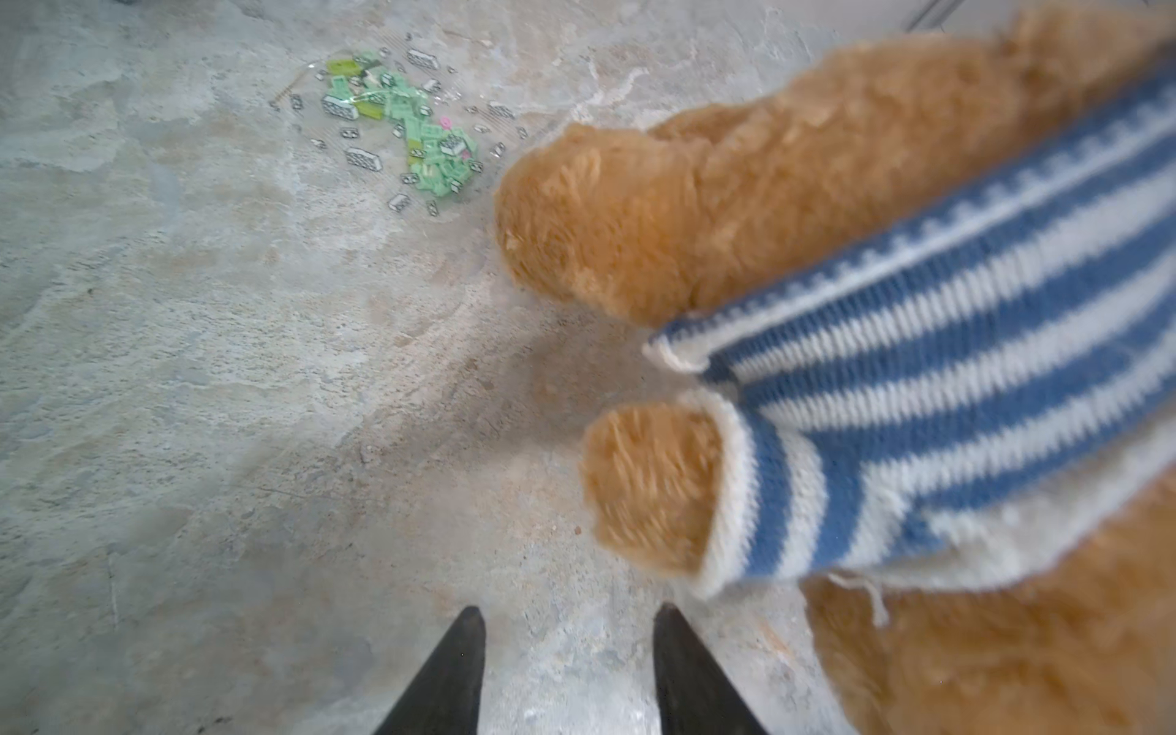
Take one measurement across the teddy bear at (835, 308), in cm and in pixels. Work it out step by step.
True size ≈ 15.9 cm
Edges: (835, 52), (835, 692)
Apparent size = 692 − 52 = 640 px
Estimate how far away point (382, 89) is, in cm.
24.1
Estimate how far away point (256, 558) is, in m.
0.155
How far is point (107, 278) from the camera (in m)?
0.168
